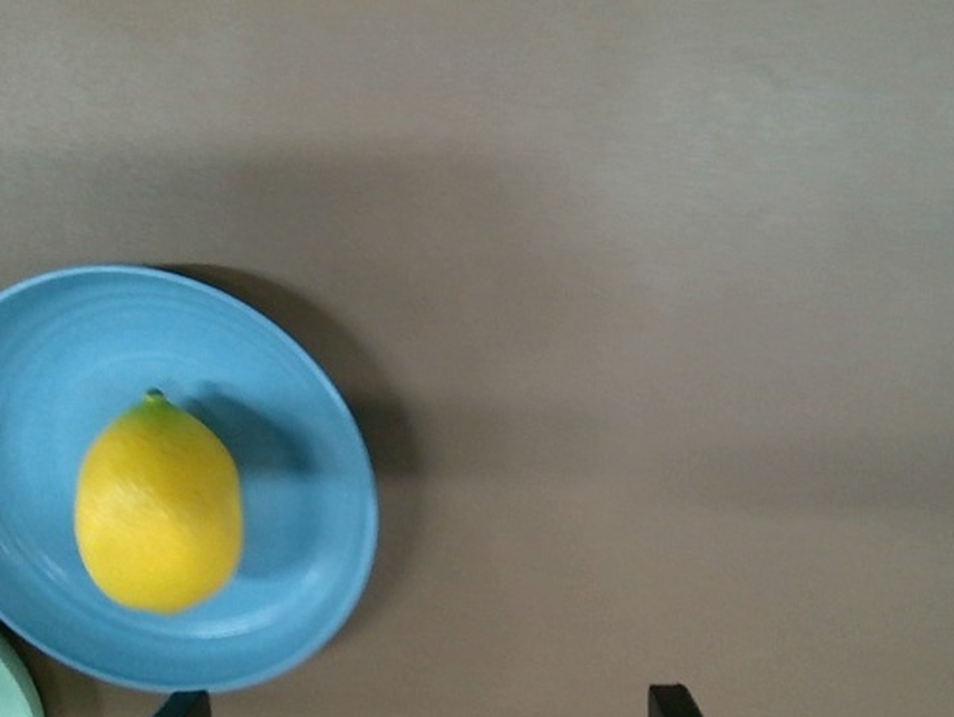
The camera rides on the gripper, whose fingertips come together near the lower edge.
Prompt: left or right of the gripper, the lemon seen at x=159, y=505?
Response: left

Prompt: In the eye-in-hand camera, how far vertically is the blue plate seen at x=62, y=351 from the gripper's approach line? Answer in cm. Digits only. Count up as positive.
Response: 7.4

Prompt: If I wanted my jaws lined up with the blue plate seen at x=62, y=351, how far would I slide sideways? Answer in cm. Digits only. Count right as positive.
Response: -16.5

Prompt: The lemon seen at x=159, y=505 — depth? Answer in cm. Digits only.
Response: 27.9

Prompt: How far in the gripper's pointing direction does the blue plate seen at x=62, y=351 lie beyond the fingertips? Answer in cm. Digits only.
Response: 15.8

